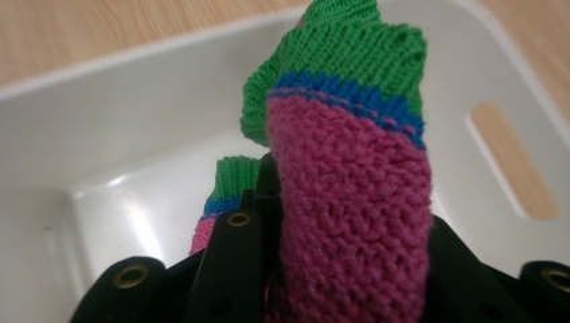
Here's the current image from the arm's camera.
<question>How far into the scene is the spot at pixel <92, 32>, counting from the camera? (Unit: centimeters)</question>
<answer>20.6 cm</answer>
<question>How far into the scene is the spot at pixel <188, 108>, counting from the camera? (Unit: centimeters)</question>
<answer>16.1 cm</answer>
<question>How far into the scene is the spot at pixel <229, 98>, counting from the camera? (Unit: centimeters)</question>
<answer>17.0 cm</answer>
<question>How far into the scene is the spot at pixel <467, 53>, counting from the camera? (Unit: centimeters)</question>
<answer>16.4 cm</answer>
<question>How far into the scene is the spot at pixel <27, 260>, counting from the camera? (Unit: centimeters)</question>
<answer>16.0 cm</answer>
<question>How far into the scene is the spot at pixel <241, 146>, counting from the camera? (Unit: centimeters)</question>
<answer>20.2 cm</answer>
